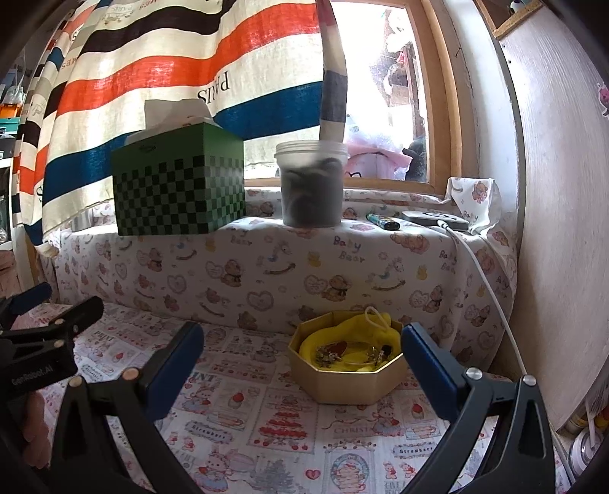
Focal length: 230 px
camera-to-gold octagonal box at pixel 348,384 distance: 17.4 cm
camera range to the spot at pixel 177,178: 23.8 cm
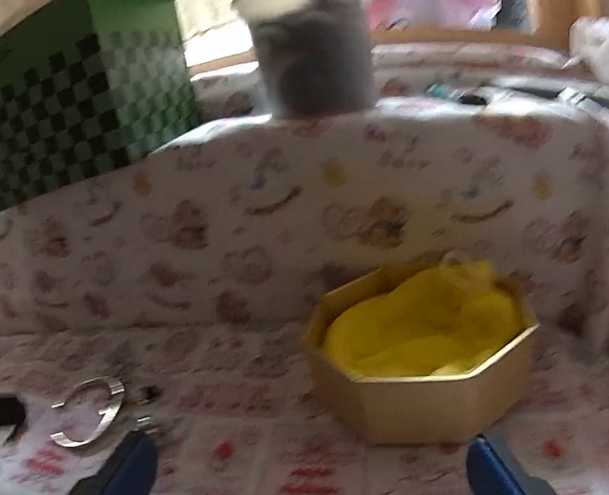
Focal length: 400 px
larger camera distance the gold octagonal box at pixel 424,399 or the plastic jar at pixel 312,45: the plastic jar
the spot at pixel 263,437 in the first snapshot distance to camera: 14.9 cm
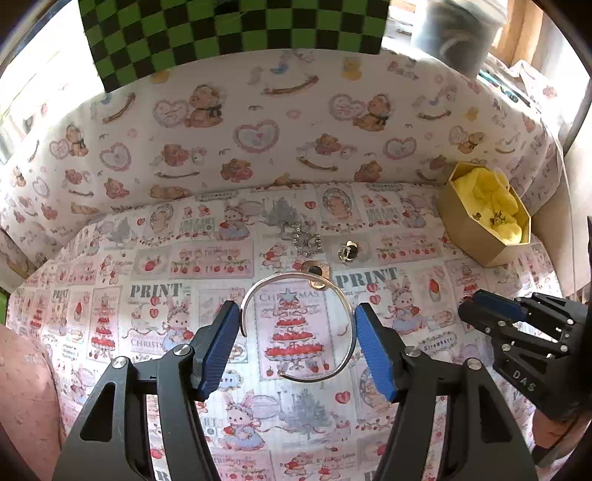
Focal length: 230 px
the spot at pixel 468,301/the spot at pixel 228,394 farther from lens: the spot at pixel 468,301
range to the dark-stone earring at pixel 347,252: 18.2 cm
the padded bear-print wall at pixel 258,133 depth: 16.6 cm
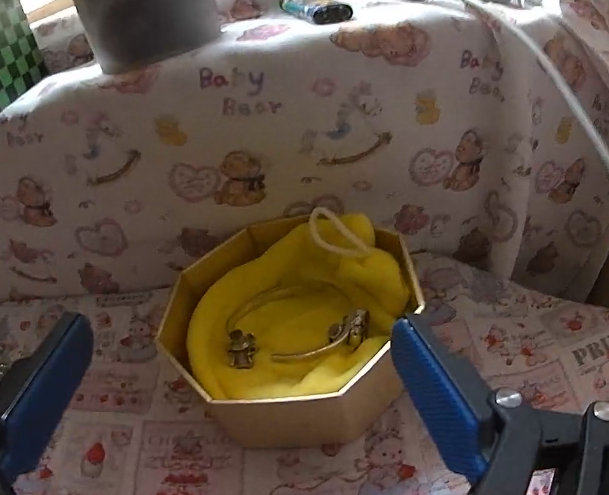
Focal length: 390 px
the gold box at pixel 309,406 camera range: 13.4 cm
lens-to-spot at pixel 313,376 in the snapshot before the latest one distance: 14.1 cm
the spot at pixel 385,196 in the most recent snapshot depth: 22.3 cm
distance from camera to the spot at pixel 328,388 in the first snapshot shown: 18.0 cm
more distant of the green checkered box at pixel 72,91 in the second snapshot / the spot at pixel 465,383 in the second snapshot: the green checkered box at pixel 72,91 in the second snapshot
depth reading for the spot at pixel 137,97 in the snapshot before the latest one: 10.8 cm
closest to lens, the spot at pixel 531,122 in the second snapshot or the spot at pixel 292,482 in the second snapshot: the spot at pixel 292,482 in the second snapshot
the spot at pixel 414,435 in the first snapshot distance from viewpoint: 14.1 cm
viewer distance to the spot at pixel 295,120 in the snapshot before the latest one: 15.9 cm
